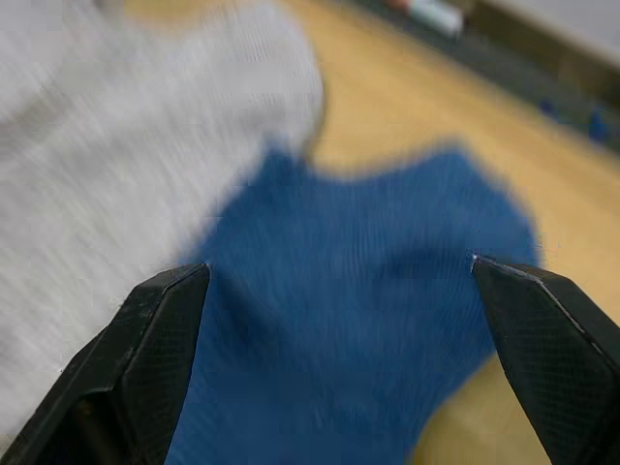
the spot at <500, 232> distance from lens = 12.6 cm
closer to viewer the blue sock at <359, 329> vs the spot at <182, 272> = The spot at <182, 272>
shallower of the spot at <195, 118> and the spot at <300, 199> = The spot at <300, 199>
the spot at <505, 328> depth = 8.8 cm
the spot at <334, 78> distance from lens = 16.6 cm
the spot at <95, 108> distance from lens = 15.5 cm
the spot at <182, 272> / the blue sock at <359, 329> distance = 5.2 cm
